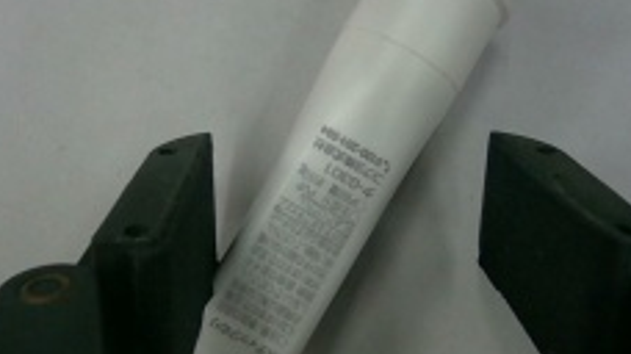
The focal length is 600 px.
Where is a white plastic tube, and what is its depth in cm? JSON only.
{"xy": [430, 15], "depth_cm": 10.6}
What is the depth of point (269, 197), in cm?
10.8
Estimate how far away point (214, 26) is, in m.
0.133
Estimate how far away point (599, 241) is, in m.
0.069
